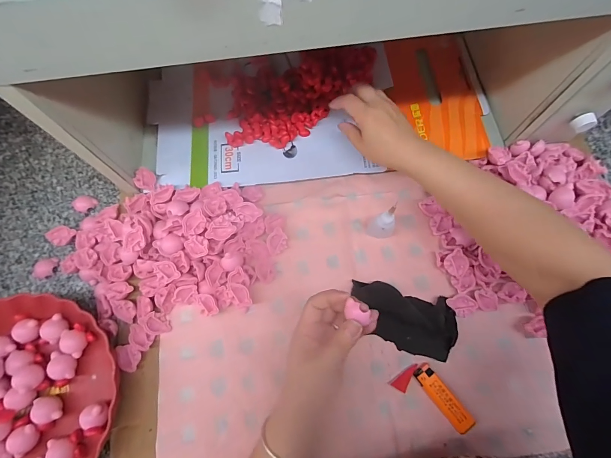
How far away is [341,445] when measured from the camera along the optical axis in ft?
1.14

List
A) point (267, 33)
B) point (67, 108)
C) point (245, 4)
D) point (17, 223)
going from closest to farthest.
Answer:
point (245, 4), point (267, 33), point (67, 108), point (17, 223)

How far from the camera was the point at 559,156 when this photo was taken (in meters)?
0.43

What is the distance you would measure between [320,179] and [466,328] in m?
0.28

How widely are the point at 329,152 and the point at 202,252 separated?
234mm

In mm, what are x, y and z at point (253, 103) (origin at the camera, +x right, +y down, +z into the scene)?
(-82, -196, 477)

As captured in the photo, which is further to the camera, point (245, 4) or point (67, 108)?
point (67, 108)

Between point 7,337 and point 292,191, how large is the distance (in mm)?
405

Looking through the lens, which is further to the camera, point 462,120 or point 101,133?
point 462,120

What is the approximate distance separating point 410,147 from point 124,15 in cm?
29.1

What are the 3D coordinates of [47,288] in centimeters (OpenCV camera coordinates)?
(-35.5, 8.2, 42.1)

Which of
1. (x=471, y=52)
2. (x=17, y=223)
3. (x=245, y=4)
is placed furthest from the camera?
(x=471, y=52)

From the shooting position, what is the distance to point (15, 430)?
346 millimetres

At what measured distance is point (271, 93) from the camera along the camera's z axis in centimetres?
47.9

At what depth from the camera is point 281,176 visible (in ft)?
1.49

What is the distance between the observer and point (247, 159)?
458 millimetres

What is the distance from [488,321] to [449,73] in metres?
0.39

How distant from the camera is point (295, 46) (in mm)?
251

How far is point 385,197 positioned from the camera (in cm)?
44.5

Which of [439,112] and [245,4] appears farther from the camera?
[439,112]

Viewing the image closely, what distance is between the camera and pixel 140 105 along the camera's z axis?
46.9cm

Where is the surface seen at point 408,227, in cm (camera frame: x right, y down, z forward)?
(14.6, -0.2, 43.0)

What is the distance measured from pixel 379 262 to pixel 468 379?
17.8cm
